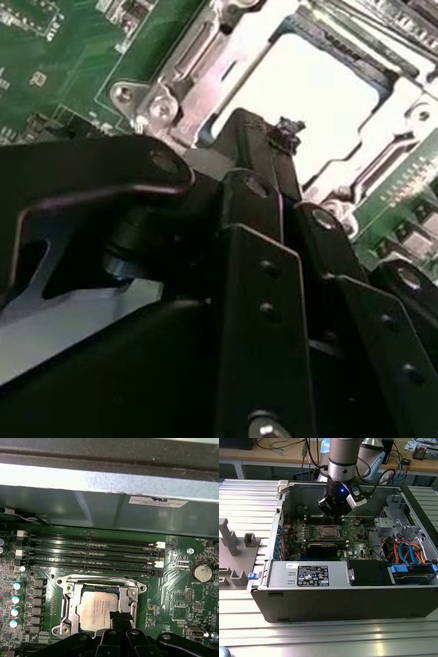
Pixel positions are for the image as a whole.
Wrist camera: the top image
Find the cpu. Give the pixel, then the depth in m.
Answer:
(322, 93), 0.186 m

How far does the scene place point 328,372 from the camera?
89 millimetres

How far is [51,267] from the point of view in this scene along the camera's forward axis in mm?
97

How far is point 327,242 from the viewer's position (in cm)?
11.9

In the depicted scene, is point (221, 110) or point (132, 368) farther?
point (221, 110)

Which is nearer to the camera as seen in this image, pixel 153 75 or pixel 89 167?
pixel 89 167

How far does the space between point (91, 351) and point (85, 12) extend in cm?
13.5

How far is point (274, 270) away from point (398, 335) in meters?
0.021

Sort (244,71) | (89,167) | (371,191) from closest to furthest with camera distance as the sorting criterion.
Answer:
(89,167), (244,71), (371,191)

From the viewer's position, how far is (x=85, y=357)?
0.072 metres

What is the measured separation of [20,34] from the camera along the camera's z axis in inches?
7.27

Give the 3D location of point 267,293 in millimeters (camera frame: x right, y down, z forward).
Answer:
(7, 10, 87)

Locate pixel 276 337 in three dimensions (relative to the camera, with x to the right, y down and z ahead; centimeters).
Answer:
(0.7, 1.5, 8.0)

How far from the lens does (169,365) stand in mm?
77

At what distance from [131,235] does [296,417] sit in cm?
4.8

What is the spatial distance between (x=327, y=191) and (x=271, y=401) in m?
0.146

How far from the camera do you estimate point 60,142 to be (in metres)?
0.100

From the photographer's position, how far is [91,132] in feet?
0.665
